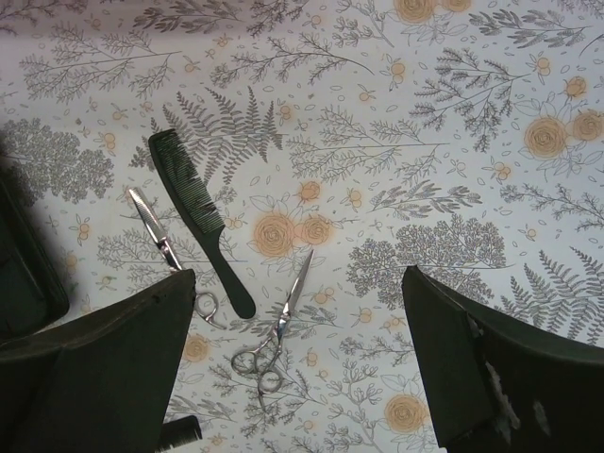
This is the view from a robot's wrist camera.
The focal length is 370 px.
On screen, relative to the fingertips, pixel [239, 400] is lower.
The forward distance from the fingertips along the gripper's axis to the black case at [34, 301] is 9 centimetres.
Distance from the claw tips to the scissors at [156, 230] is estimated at 27 centimetres.
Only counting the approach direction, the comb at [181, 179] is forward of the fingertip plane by 20 centimetres.
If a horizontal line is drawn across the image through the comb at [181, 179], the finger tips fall below it.
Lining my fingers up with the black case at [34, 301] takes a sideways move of 26 centimetres left.
